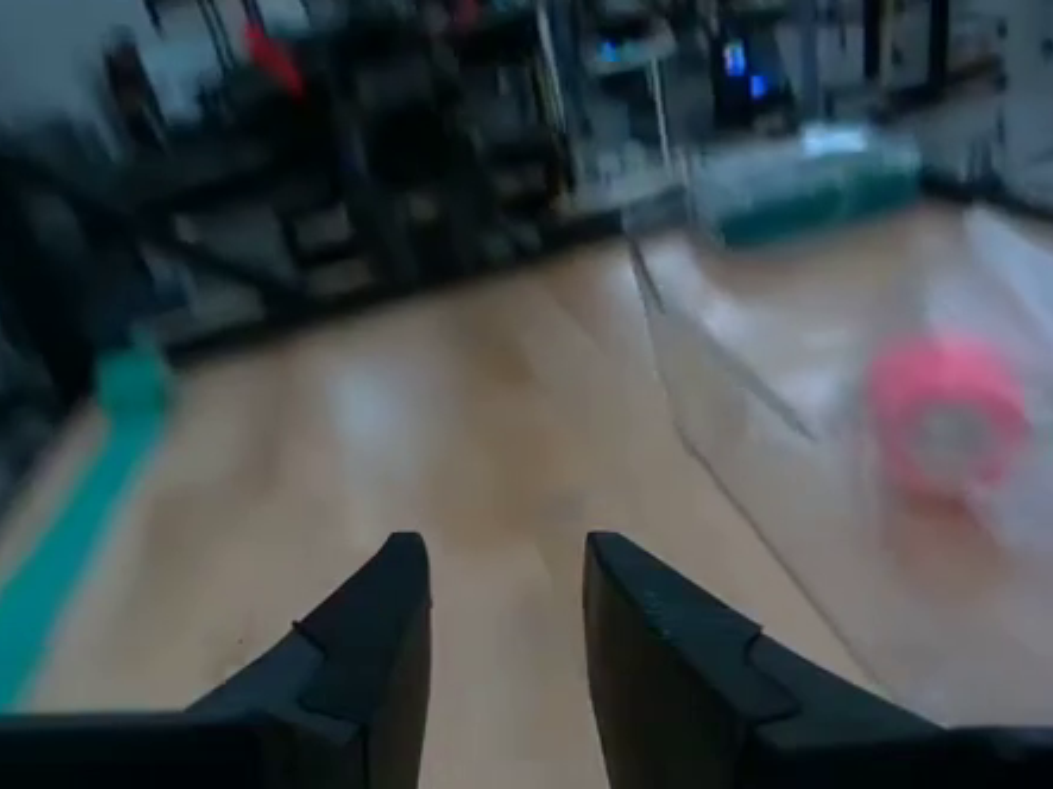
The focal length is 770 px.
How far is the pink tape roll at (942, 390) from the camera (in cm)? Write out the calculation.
Real size ≈ 6.0 cm
Opposite edges: (929, 336), (967, 486)
Size in pixels = sqrt((967 - 929)^2 + (486 - 336)^2) = 155 px
Distance from the camera = focal length * real size / size in pixels = 770 * 6.0 / 155 = 29.8 cm
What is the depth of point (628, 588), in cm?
8.4
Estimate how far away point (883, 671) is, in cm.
24.2
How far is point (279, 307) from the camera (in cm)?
70.8
